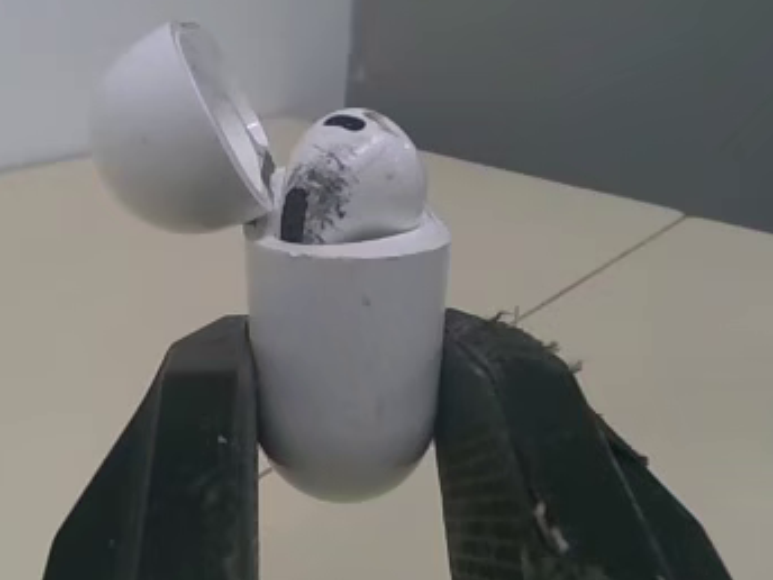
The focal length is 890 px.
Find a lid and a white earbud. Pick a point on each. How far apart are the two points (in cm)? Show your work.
Lid: pixel (178, 140), depth ≈ 7.8 cm
White earbud: pixel (353, 185), depth ≈ 8.0 cm
Difference across the image ≈ 1.6 cm
Depth difference = 8.0 - 7.8 = 0.2 cm
Distance = √(difference across the image² + depth difference²) = √(1.6² + 0.2²) = 1.6 cm
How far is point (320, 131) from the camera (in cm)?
8.4
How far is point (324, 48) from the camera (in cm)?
95.7
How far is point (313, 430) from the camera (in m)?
0.083
